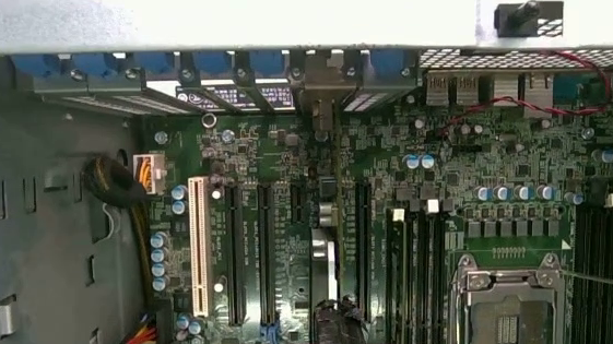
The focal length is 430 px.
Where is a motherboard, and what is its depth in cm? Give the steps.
Pixel: (446, 226)
Endpoints: (150, 229), (609, 245)
Apparent size = √((609 − 150)² + (245 − 229)²) = 459 px
Physical size ≈ 29.7 cm
Depth = focal length × physical size / apparent size = 430 × 29.7 / 459 = 27.8 cm
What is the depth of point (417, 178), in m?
0.273
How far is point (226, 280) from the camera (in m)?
0.274
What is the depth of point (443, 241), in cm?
27.5
